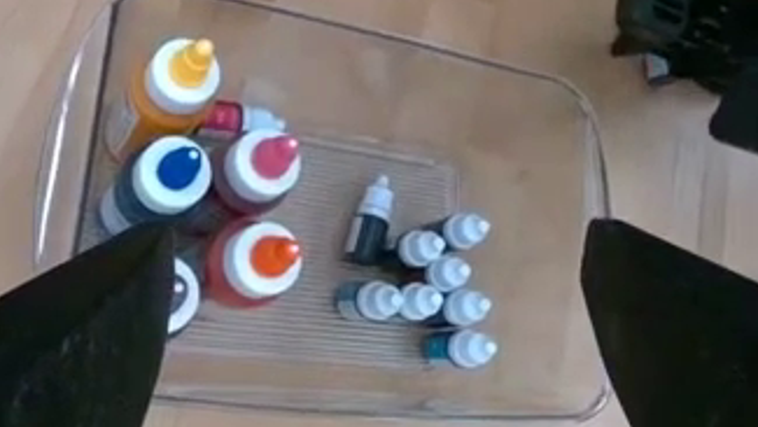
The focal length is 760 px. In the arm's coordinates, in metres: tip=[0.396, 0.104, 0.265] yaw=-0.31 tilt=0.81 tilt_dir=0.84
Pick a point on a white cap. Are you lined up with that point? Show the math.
White cap: at (420, 295)
Spot straight below the gripper: (95, 354)
Error right in the image ≈ 0.149 m
Error up in the image ≈ 0.029 m
Image right, in the arm's axes = (cos(yaw), sin(yaw)) = (cos(-0.31), sin(-0.31)) = (0.952, -0.305)
Image up, in the arm's axes = (-sin(yaw), cos(yaw)) = (0.305, 0.952)
Move = error right × image right + error up × image up = 0.149 × (0.952, -0.305) + 0.029 × (0.305, 0.952) = (0.151, -0.018) m
Target = tip + move = (0.396, 0.104) + (0.151, -0.018) = (0.547, 0.086) m
Distance to move = √(0.151² + (-0.018)²) = 0.152 m
Lined up (within 0.02 m)? 0.152 ≥ 0.02, so no
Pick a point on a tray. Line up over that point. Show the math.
Tray: at (476, 131)
Spot straight below the gripper: (95, 354)
Error right in the image ≈ 0.219 m
Error up in the image ≈ 0.136 m
Image right, in the arm's axes = (cos(yaw), sin(yaw)) = (cos(-0.31), sin(-0.31)) = (0.952, -0.305)
Image up, in the arm's axes = (-sin(yaw), cos(yaw)) = (0.305, 0.952)
Move = error right × image right + error up × image up = 0.219 × (0.952, -0.305) + 0.136 × (0.305, 0.952) = (0.250, 0.063) m
Target = tip + move = (0.396, 0.104) + (0.250, 0.063) = (0.646, 0.167) m
Distance to move = √(0.250² + 0.063²) = 0.258 m
Already lined up (within 0.02 m)? 0.258 ≥ 0.02, so no
